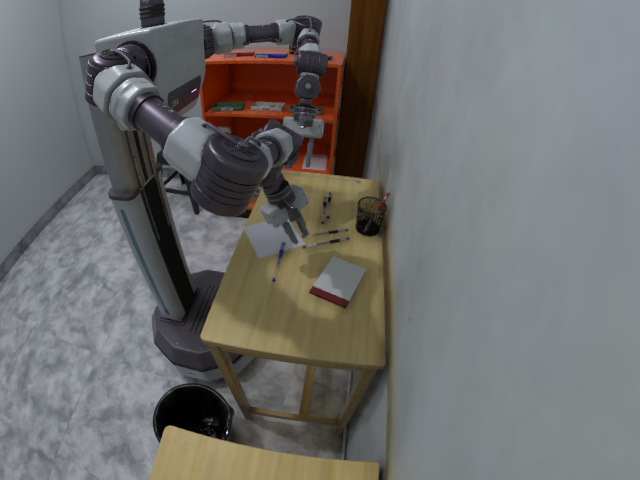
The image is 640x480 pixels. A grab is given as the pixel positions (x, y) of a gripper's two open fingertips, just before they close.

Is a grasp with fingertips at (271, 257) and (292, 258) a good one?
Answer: No

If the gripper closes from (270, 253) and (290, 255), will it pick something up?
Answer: Yes

